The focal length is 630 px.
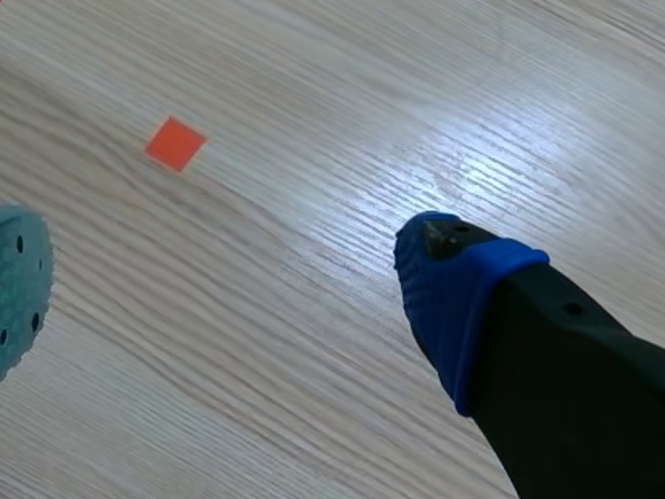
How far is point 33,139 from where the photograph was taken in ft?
0.857

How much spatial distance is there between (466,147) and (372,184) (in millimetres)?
49

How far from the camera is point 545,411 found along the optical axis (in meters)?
0.094

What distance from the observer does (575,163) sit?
1.004 feet

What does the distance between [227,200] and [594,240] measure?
6.62 inches

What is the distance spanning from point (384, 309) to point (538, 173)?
0.101 m

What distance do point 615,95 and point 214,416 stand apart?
24.7 centimetres

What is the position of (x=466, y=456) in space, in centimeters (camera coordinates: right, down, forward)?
(5.4, 8.4, 26.7)

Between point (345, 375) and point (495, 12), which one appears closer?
point (345, 375)

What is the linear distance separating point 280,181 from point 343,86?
58 millimetres

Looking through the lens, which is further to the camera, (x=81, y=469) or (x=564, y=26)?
(x=564, y=26)

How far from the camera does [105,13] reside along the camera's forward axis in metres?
0.283

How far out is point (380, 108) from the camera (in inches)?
11.72

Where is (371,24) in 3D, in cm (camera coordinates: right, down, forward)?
(1.9, -11.2, 31.0)

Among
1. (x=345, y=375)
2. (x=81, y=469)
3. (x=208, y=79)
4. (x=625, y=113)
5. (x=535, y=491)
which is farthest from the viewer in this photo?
(x=625, y=113)

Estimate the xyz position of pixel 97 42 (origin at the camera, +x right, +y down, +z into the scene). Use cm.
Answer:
(-10.9, -9.6, 27.8)

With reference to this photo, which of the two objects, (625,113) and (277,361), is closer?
(277,361)

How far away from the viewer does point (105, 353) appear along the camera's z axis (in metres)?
0.246

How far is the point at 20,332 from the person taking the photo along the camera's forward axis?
0.115m

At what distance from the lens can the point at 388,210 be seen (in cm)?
28.3

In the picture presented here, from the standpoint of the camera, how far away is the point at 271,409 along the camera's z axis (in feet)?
0.834

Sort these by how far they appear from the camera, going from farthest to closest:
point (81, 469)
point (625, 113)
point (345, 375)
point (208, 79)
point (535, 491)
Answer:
point (625, 113) > point (208, 79) > point (345, 375) > point (81, 469) > point (535, 491)

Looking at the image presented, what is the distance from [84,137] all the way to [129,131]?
0.020 m
